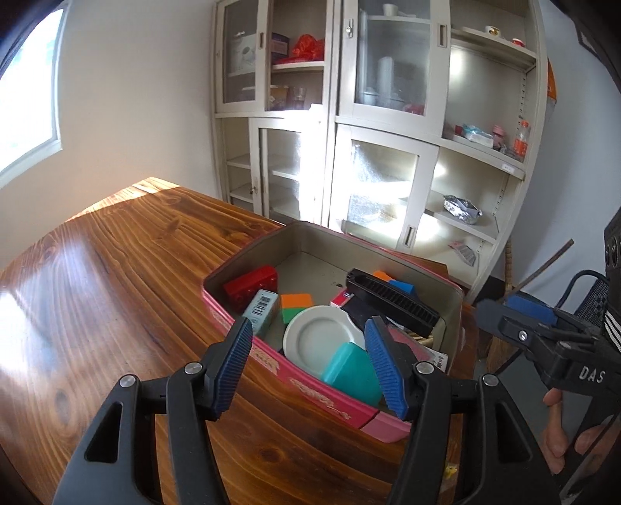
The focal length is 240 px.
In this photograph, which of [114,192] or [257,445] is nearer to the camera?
[257,445]

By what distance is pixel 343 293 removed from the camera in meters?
0.24

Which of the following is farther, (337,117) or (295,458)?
(337,117)

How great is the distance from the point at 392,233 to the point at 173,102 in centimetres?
140.2

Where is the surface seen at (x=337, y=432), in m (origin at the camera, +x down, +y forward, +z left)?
(0.150, 0.165, -0.026)

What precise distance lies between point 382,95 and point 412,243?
0.64 meters

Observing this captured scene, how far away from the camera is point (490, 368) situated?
82.9 centimetres

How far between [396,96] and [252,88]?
790 millimetres

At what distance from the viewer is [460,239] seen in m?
1.12

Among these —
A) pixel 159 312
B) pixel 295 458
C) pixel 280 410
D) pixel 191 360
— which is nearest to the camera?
pixel 295 458

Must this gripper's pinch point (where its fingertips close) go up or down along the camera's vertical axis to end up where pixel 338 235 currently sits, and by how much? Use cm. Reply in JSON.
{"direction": "up", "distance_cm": 6.6}

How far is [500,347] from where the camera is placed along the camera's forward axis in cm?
80.6

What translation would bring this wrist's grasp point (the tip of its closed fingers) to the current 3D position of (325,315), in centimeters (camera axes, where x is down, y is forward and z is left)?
(1.4, 7.3, -1.7)

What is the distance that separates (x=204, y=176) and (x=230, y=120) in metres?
0.42

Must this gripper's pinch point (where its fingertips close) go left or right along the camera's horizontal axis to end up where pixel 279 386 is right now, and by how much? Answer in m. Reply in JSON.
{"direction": "left", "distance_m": 0.025}

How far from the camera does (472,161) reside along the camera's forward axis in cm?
88.3

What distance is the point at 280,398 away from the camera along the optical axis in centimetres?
19.0

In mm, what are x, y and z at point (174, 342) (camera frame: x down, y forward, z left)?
(92, 225, 148)

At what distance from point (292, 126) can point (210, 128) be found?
0.65 meters

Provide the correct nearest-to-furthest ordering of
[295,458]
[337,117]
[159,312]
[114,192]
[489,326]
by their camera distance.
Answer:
[489,326]
[295,458]
[159,312]
[337,117]
[114,192]

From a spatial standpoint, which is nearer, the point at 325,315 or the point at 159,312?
the point at 325,315

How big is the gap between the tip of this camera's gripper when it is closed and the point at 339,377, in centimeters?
5.7

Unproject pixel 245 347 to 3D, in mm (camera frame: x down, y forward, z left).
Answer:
(41, 103, 28)

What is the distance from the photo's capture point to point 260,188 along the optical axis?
1.36 m

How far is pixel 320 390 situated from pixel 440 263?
88.7 cm

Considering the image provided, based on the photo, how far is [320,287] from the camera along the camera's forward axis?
30.7cm

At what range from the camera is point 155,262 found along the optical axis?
1.082ft
